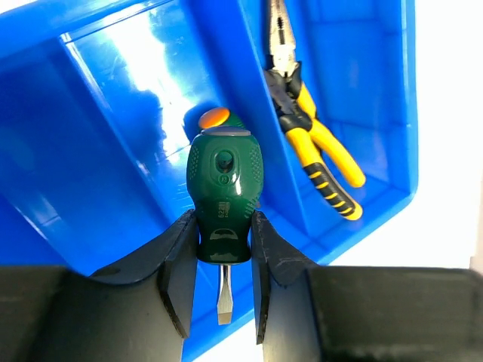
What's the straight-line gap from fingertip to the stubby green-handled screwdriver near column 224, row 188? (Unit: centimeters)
3.1 cm
